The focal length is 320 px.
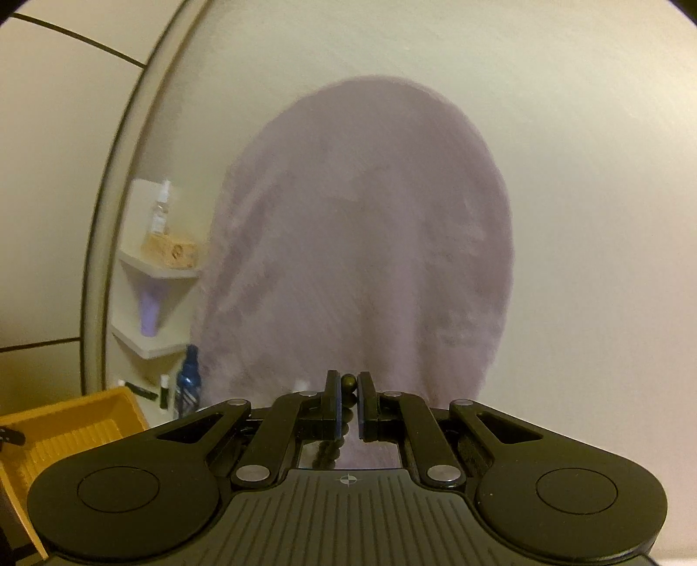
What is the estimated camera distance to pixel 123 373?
49.6 cm

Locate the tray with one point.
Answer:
(78,431)

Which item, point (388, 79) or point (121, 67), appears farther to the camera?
point (121, 67)

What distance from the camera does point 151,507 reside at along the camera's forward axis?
1.57 inches

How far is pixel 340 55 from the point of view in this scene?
0.401 meters

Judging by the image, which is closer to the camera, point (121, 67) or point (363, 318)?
point (363, 318)

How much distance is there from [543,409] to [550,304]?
140 millimetres

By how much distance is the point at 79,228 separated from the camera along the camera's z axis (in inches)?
19.91

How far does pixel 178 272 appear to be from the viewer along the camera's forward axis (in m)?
0.444

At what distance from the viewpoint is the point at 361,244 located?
0.382 metres

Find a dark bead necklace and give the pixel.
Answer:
(349, 382)

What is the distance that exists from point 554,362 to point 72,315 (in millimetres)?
904

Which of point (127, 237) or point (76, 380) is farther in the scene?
point (76, 380)

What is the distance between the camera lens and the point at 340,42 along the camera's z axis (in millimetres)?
399

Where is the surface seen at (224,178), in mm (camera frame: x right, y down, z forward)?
(-194, -191, 467)

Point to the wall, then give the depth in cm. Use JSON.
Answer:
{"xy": [362, 243], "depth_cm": 38.1}

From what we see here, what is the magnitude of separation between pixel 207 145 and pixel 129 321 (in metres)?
0.340

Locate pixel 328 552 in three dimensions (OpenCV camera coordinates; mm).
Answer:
(-3, 37, 37)

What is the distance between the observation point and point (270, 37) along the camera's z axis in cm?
43.7

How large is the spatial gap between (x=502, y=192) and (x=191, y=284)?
47.6cm
